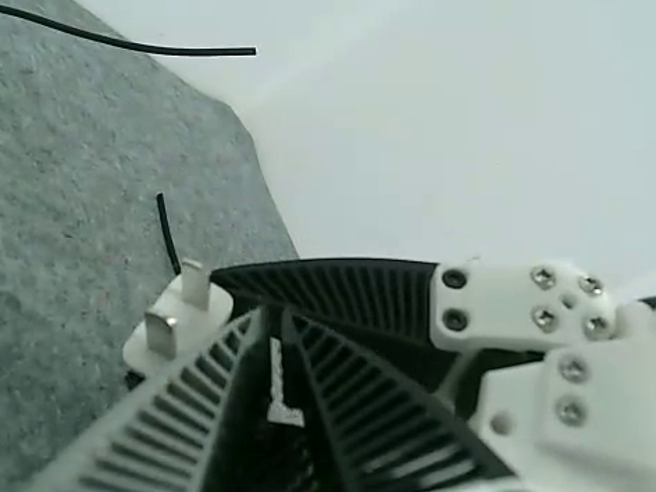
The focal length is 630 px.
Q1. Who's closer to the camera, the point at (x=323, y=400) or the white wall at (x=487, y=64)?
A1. The point at (x=323, y=400), by the look of it.

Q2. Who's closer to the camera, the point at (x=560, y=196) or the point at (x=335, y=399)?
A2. The point at (x=335, y=399), by the look of it.

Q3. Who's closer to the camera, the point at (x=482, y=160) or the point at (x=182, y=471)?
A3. The point at (x=182, y=471), by the look of it.

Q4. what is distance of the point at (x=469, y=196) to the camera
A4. Its depth is about 67 centimetres.

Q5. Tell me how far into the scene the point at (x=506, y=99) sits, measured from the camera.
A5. Close to 65 centimetres.

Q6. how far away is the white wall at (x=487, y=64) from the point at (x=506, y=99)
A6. Estimated: 4 centimetres.

